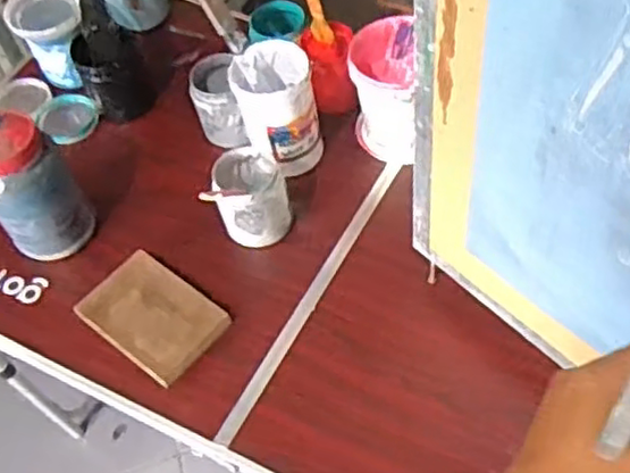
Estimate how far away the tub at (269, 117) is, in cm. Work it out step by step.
Opposite edges: (262, 41), (289, 177)
Actual span ≈ 17.8 cm
Span in the image = √((289 − 262)² + (177 − 41)²) = 139 px
Focal length ≈ 760 px
Depth = focal length × actual span / span in the image = 760 × 17.8 / 139 = 97.3 cm
